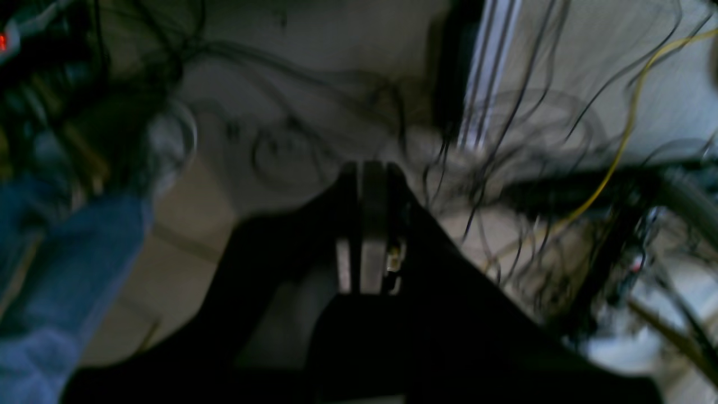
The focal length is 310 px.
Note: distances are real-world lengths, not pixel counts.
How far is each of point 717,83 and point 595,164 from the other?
0.21 m

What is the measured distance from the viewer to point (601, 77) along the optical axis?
1.685 ft

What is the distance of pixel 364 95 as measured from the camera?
1.784 feet

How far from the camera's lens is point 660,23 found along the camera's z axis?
460mm

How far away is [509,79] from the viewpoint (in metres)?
0.52

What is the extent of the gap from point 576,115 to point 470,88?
207 millimetres

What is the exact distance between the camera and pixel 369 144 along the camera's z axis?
60.3 cm

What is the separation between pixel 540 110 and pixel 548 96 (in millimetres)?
27

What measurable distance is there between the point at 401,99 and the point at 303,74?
0.575ft

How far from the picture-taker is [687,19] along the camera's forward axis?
45.4 centimetres

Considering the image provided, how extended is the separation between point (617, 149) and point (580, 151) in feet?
0.22

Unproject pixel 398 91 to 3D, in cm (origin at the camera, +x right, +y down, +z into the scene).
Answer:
(5.9, -20.1, 53.7)

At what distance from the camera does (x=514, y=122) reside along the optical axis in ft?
1.85

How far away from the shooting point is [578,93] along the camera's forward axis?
53.1 centimetres

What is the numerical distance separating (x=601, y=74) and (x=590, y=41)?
63mm

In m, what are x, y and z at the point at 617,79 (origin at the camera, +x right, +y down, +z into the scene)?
(0.430, -0.213, 0.512)

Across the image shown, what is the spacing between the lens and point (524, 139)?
585 millimetres

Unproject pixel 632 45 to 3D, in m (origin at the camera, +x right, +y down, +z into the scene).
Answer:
(0.429, -0.256, 0.481)
